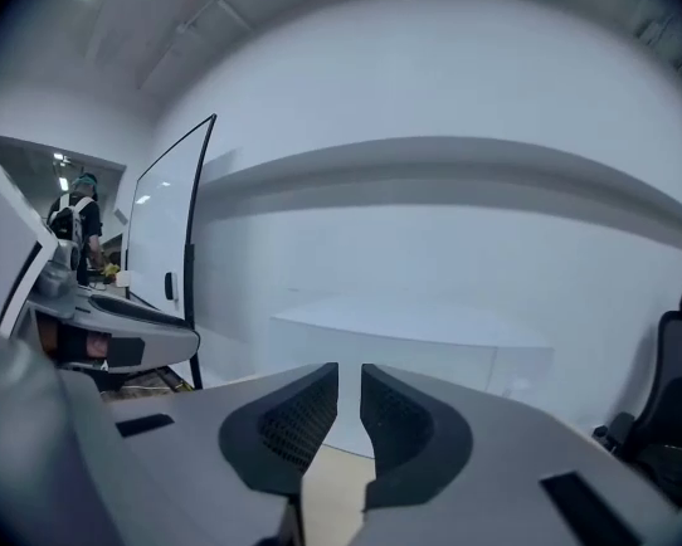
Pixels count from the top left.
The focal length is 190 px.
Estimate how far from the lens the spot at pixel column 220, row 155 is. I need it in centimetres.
79cm or so.
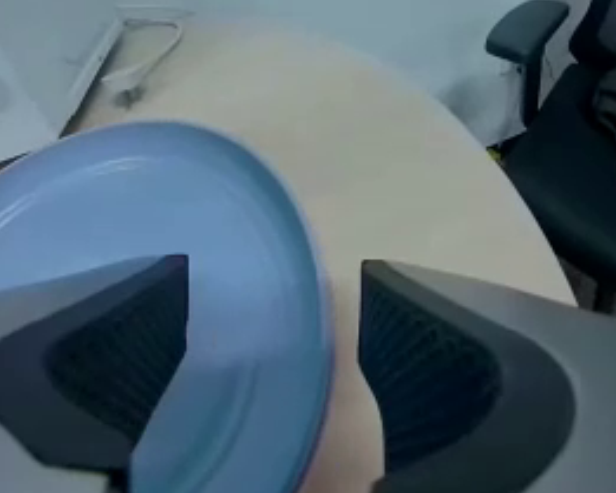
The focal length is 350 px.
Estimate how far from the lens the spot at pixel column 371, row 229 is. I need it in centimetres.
19cm or so.
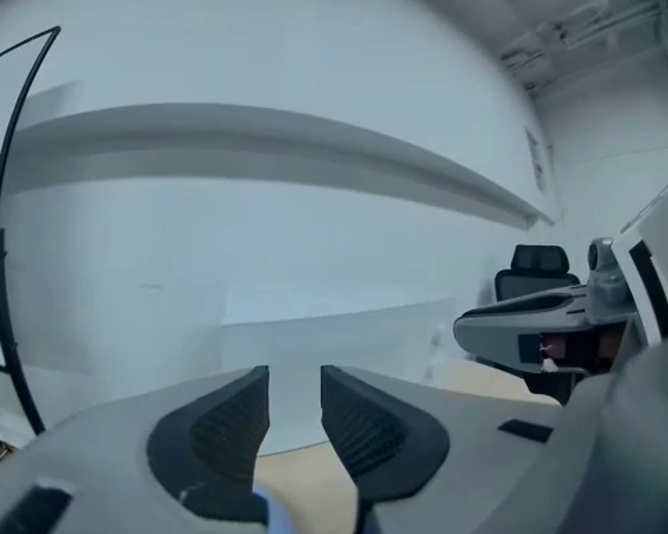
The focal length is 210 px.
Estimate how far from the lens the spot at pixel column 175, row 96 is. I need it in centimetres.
35cm or so.
